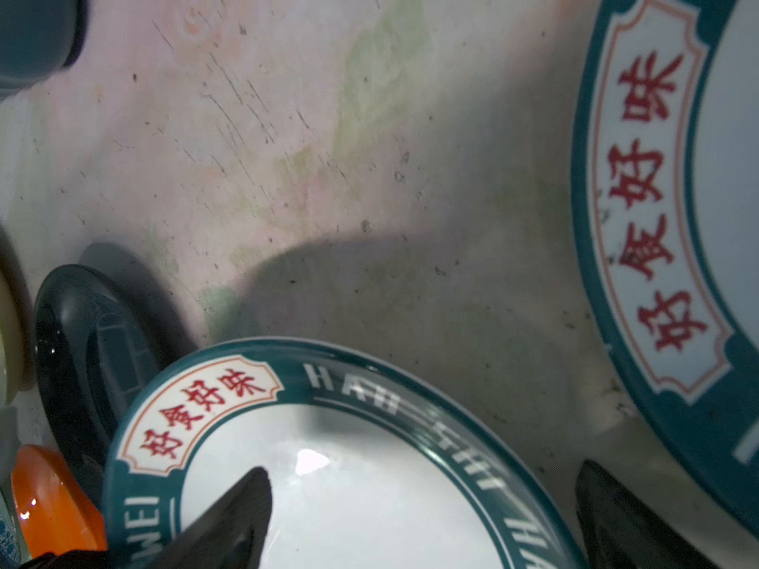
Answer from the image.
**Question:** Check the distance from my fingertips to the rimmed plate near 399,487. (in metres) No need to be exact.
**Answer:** ~0.02 metres

